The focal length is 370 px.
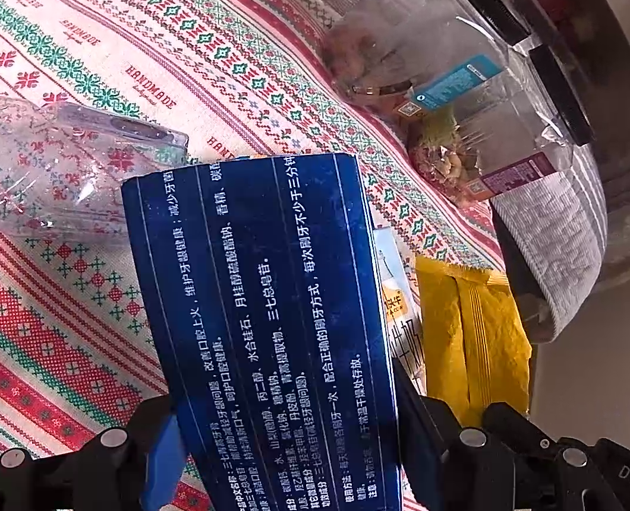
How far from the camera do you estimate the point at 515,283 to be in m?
0.50

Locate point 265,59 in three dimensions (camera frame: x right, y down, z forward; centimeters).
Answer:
(-3.5, -14.7, 24.5)

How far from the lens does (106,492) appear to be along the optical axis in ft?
0.17

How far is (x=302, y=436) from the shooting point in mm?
83

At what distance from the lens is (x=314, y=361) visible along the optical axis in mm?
82

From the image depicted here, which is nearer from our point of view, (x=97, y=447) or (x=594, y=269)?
(x=97, y=447)

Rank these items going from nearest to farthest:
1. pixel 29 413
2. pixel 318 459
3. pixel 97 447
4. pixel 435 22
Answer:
pixel 97 447, pixel 318 459, pixel 29 413, pixel 435 22

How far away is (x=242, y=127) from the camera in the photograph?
0.711 feet

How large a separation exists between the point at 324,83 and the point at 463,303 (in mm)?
201

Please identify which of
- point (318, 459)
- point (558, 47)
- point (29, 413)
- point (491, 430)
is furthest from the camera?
point (558, 47)

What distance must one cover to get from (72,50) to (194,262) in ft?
0.65

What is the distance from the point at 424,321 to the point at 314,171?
0.17 meters

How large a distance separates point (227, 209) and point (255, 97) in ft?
0.58

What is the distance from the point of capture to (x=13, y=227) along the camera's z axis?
0.426 feet

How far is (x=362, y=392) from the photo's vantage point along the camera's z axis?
0.275 feet

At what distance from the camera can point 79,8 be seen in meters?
0.17

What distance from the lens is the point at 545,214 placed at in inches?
15.48

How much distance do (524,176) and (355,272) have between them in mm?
283

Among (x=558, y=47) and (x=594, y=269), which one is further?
(x=558, y=47)

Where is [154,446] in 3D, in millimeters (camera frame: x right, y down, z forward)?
(-36, 43, 68)

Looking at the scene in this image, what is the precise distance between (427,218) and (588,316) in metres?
0.75

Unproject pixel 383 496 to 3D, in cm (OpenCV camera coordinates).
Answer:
(2.1, 6.9, 8.8)

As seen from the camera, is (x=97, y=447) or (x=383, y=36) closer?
(x=97, y=447)
